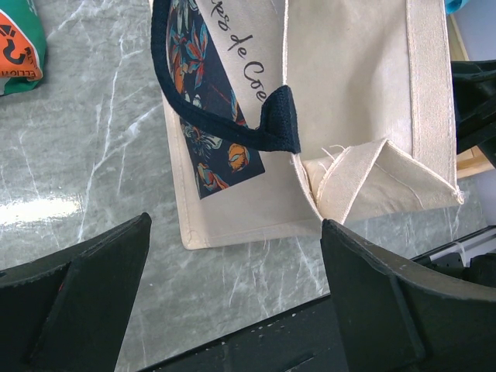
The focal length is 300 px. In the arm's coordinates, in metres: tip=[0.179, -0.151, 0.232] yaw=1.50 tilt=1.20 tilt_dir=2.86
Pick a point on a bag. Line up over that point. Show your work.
Bag: pixel (360, 70)
Where the gripper would land: (148, 247)
Error right in the image ~ 0.149 m
Error up in the image ~ 0.165 m
Image right, in the arm's axes = (cos(yaw), sin(yaw)) = (cos(1.50), sin(1.50)) = (0.071, 0.997)
Image up, in the arm's axes = (-sin(yaw), cos(yaw)) = (-0.997, 0.071)
Move = error right * image right + error up * image up = 0.149 * (0.071, 0.997) + 0.165 * (-0.997, 0.071) = (-0.154, 0.160) m
New position = tip + move = (0.179, -0.151) + (-0.154, 0.160) = (0.025, 0.009) m
Length of the move = sqrt((-0.154)**2 + 0.160**2) = 0.222 m
Lined up before the move (within 0.02 m)? 0.222 >= 0.02, so no
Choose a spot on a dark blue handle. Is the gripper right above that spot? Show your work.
Dark blue handle: pixel (276, 135)
Where the gripper would land: (148, 247)
Error right in the image ~ 0.020 m
Error up in the image ~ 0.049 m
Image right, in the arm's axes = (cos(yaw), sin(yaw)) = (cos(1.50), sin(1.50)) = (0.071, 0.997)
Image up, in the arm's axes = (-sin(yaw), cos(yaw)) = (-0.997, 0.071)
Move = error right * image right + error up * image up = 0.020 * (0.071, 0.997) + 0.049 * (-0.997, 0.071) = (-0.047, 0.023) m
New position = tip + move = (0.179, -0.151) + (-0.047, 0.023) = (0.132, -0.128) m
Length of the move = sqrt((-0.047)**2 + 0.023**2) = 0.052 m
Lined up (within 0.02 m)? 0.052 >= 0.02, so no
